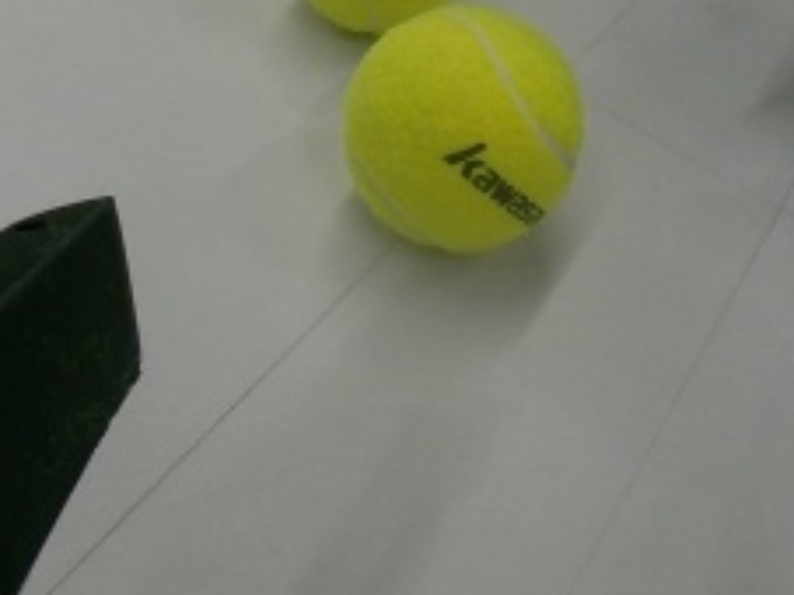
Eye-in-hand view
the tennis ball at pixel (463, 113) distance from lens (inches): 7
